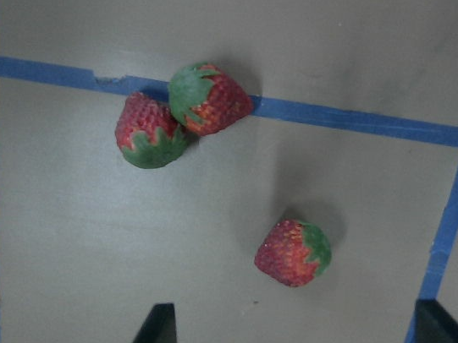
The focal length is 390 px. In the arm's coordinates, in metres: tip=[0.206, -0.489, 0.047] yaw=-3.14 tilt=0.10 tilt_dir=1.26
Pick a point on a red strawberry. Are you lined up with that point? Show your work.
Red strawberry: pixel (294, 253)
Where the gripper would land: (291, 282)
Gap right in the image ≈ 0.001 m
Gap up in the image ≈ 0.014 m
Image right, in the arm's axes = (cos(yaw), sin(yaw)) = (cos(-3.14), sin(-3.14)) = (-1.000, -0.002)
Image up, in the arm's axes = (-sin(yaw), cos(yaw)) = (0.002, -1.000)
Move = gap right × image right + gap up × image up = 0.001 × (-1.000, -0.002) + 0.014 × (0.002, -1.000) = (-0.001, -0.014) m
New position = tip + move = (0.206, -0.489) + (-0.001, -0.014) = (0.205, -0.503) m
Length of the move = √((-0.001)² + (-0.014)²) = 0.014 m
Lined up (within 0.02 m)? 0.014 < 0.02, so yes
